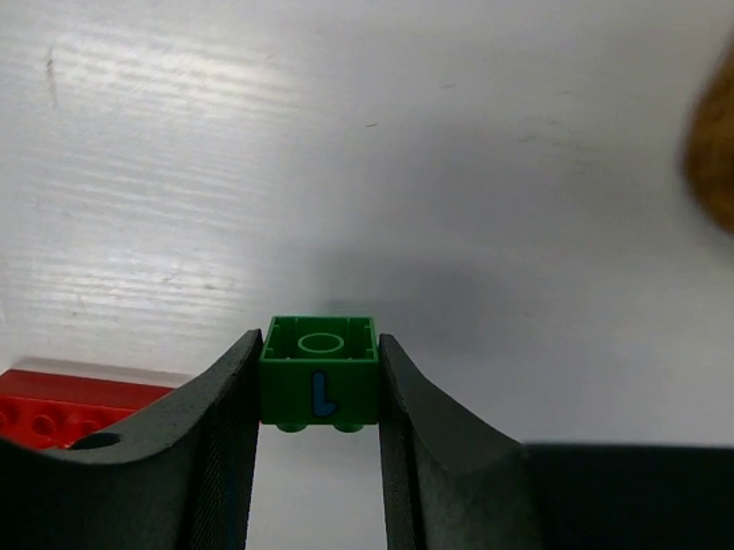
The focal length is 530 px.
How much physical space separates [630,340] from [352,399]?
0.127m

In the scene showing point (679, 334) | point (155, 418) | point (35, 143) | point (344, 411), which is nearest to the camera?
point (155, 418)

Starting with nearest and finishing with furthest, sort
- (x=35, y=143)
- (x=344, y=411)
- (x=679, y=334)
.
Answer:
(x=344, y=411) < (x=35, y=143) < (x=679, y=334)

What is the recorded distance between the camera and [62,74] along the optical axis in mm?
163

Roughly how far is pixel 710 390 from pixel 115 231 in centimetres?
23.3

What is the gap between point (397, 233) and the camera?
0.611ft

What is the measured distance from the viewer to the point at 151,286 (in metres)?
0.184

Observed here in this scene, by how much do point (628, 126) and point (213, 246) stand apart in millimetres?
148

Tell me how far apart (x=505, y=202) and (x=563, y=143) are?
27 mm

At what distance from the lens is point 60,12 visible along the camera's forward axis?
159 mm

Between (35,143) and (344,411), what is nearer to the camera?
(344,411)

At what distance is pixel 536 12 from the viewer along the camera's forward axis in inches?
6.74

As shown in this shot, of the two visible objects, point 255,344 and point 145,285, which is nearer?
point 255,344

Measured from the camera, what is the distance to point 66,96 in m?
0.165

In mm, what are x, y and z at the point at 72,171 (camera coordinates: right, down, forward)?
(-98, -35, 171)

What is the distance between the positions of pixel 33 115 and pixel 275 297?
0.099 m

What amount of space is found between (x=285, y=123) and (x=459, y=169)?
2.39 inches

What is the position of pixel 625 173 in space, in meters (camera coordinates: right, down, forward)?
(0.090, -0.035, 0.188)

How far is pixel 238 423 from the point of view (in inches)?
4.10

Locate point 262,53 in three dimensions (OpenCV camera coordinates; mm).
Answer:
(-33, -71, 167)

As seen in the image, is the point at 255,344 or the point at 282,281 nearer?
the point at 255,344

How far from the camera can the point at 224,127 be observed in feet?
0.564

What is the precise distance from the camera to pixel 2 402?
17.3 centimetres
